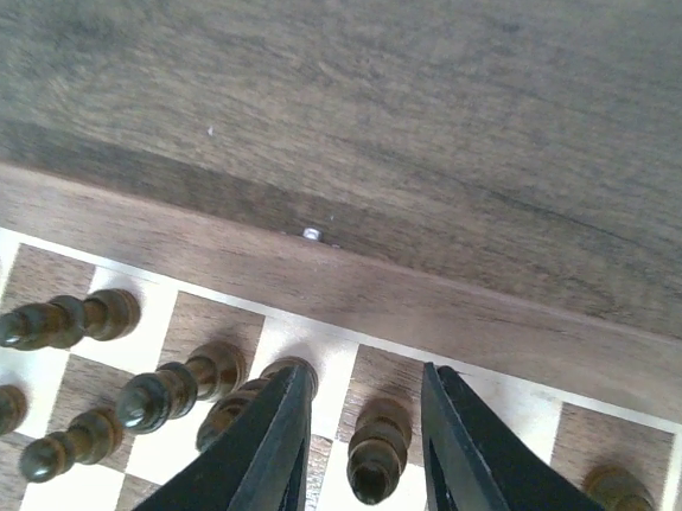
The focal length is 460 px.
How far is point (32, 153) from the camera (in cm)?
19.1
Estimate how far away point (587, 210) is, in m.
0.162
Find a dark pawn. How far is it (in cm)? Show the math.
Position in the image: (57, 323)
Opposite edges: (62, 295), (69, 347)
Size in the image = √((69 − 62)² + (347 − 295)²) = 52 px
Actual size ≈ 1.4 cm
Distance = focal length × actual size / size in the image = 460 × 1.4 / 52 = 12.4 cm
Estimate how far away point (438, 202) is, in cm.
16.8
